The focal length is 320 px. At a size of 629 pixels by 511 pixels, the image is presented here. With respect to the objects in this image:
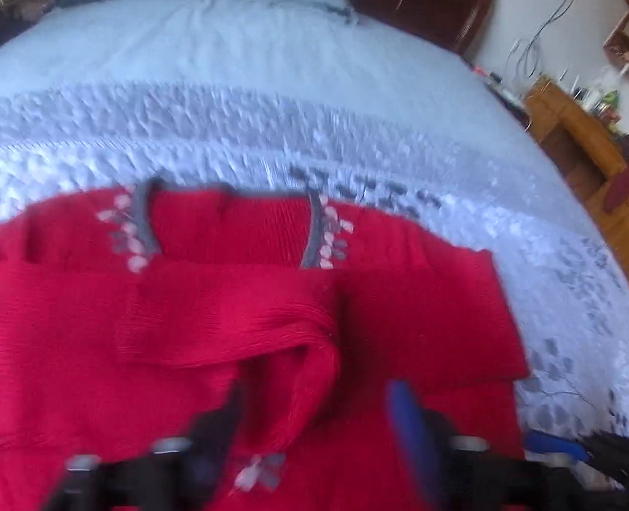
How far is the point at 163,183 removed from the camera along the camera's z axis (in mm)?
250

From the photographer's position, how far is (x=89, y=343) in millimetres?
145

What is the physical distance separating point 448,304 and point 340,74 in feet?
1.622

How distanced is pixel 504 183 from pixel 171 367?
56.4 cm

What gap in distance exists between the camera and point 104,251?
187mm

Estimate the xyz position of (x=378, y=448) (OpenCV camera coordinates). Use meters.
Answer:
(0.040, 0.117, 0.164)

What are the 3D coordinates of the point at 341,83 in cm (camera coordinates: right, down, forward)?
(4.8, -32.0, 51.8)

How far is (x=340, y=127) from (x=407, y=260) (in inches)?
8.82

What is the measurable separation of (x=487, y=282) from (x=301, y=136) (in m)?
0.269

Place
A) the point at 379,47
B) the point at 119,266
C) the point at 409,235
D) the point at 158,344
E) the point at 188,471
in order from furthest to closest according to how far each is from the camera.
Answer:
1. the point at 379,47
2. the point at 409,235
3. the point at 119,266
4. the point at 158,344
5. the point at 188,471

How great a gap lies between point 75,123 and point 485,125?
82.4cm

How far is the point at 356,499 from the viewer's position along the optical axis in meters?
0.139

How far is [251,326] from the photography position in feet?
0.560

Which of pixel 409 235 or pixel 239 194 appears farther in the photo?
pixel 409 235

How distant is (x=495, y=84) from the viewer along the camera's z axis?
4.660 ft

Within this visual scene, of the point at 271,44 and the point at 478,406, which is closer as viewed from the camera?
the point at 478,406

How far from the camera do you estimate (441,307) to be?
10.02 inches

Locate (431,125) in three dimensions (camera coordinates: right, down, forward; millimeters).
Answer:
(213, -250, 525)

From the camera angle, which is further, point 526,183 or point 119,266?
point 526,183

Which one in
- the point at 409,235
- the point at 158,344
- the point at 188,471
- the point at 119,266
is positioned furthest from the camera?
the point at 409,235

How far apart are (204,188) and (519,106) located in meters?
1.875

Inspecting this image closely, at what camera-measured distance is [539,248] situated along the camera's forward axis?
15.25 inches

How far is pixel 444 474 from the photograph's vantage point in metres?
0.059
